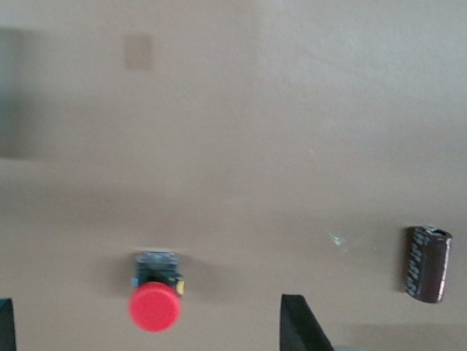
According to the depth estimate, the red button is 33.5 centimeters from the camera.
